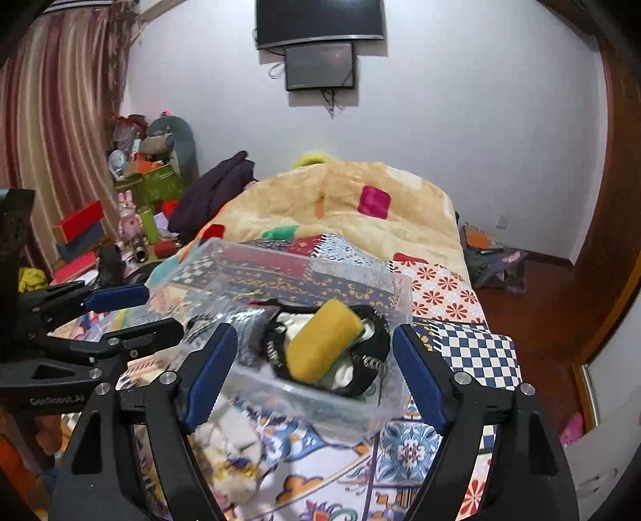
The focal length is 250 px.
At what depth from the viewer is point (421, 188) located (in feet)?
2.201

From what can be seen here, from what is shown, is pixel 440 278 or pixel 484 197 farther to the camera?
pixel 484 197

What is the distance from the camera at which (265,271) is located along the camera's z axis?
0.314 meters

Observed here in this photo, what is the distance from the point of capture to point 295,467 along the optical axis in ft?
0.511

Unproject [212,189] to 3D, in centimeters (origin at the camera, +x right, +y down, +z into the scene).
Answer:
(-35.6, -27.1, 79.9)

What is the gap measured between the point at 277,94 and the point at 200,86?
0.602 metres

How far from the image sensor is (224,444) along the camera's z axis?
0.467ft

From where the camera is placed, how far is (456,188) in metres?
1.286

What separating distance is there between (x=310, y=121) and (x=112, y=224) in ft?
5.009

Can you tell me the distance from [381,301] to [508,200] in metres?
1.576

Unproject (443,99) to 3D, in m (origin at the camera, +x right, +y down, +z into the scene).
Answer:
(0.727, -0.923, 1.005)

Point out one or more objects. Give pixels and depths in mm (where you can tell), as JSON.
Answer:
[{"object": "beige blanket", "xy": [340, 208], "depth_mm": 653}, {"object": "yellow sponge", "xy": [322, 340], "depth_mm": 170}, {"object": "clear plastic box", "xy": [305, 404]}, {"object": "black-and-white garment", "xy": [372, 357], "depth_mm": 181}]

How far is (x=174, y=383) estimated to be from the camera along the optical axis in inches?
2.68

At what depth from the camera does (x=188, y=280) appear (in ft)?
0.895

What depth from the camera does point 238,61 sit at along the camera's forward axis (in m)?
1.111

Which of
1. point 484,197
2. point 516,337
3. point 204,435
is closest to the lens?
point 204,435

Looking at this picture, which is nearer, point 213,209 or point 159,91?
point 213,209

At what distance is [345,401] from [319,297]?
0.170 m
